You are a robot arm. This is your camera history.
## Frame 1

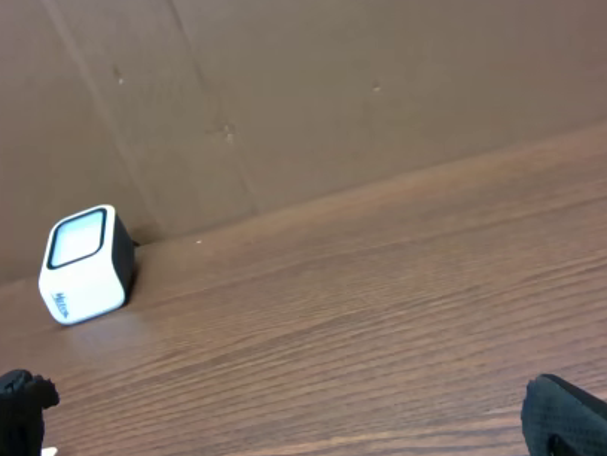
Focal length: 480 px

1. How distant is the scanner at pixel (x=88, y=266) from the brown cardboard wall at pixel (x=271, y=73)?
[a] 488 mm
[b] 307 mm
[b] 307 mm
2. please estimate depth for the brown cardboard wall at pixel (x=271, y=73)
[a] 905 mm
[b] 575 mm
[b] 575 mm
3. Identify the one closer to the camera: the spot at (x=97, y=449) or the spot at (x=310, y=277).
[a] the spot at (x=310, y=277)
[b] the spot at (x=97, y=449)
[b] the spot at (x=97, y=449)
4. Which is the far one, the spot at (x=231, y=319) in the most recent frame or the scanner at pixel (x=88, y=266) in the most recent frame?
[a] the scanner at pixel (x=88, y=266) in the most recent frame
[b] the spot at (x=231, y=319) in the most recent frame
[a] the scanner at pixel (x=88, y=266) in the most recent frame
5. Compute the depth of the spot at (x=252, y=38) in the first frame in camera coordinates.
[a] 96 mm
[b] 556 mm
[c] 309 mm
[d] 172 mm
[b] 556 mm
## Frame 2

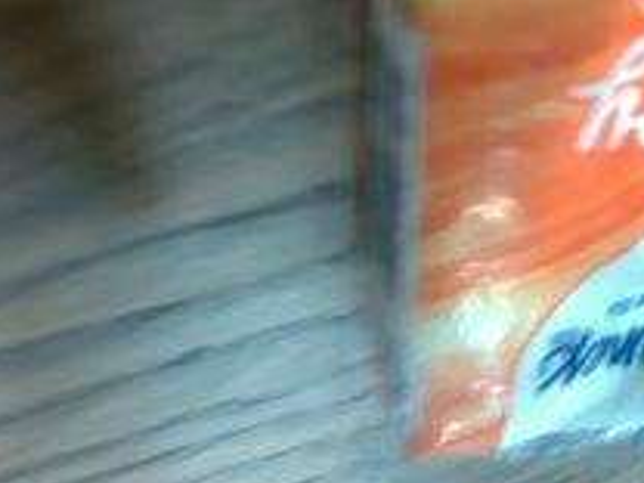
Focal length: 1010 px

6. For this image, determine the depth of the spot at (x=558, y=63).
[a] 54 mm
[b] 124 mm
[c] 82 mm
[c] 82 mm
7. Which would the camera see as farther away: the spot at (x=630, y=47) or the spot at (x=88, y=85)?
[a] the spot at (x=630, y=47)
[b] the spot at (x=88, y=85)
[b] the spot at (x=88, y=85)
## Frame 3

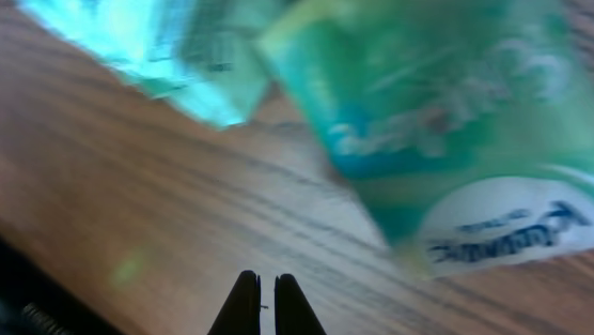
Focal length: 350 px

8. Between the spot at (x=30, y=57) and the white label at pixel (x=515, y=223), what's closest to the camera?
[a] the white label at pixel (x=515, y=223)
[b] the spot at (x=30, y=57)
[a] the white label at pixel (x=515, y=223)
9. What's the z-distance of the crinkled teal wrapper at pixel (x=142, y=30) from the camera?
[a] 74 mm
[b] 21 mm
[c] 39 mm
[a] 74 mm
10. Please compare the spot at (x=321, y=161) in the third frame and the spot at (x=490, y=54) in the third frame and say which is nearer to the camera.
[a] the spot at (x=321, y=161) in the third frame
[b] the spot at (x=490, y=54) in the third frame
[b] the spot at (x=490, y=54) in the third frame
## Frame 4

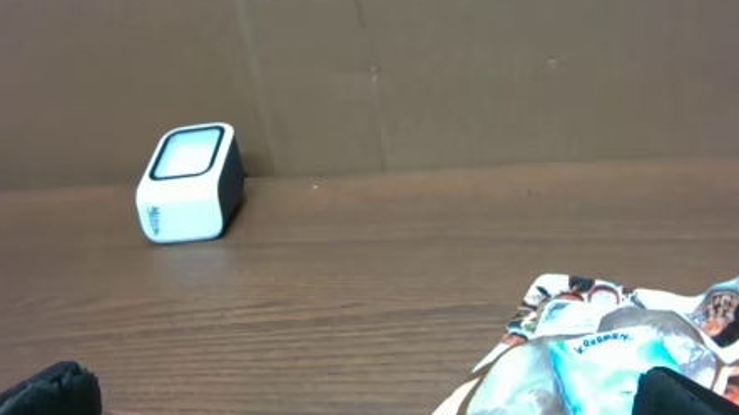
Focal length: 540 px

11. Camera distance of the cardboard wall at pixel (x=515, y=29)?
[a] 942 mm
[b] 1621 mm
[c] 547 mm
[c] 547 mm
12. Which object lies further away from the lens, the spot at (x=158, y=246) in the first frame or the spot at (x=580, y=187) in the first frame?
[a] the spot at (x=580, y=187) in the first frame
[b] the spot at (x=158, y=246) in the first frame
[b] the spot at (x=158, y=246) in the first frame
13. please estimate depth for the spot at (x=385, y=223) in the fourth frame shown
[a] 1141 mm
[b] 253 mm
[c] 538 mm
[c] 538 mm
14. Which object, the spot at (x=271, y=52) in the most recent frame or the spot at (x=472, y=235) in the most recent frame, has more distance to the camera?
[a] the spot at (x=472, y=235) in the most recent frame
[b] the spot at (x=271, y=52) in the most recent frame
[b] the spot at (x=271, y=52) in the most recent frame
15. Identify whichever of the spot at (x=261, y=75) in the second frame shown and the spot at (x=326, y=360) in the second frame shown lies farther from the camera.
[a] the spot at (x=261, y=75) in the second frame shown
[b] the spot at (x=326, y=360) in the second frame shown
[b] the spot at (x=326, y=360) in the second frame shown
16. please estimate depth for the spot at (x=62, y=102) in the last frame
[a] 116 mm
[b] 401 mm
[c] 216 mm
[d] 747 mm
[d] 747 mm
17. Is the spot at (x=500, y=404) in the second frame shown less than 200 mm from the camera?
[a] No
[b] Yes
[b] Yes
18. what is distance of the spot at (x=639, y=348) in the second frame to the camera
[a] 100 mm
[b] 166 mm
[a] 100 mm
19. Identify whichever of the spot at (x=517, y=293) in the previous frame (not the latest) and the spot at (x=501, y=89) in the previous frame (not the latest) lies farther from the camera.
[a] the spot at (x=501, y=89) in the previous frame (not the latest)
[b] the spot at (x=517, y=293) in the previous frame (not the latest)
[b] the spot at (x=517, y=293) in the previous frame (not the latest)
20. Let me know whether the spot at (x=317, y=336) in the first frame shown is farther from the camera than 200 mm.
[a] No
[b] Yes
[b] Yes
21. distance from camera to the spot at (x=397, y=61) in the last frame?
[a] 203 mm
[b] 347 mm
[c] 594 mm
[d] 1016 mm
[c] 594 mm
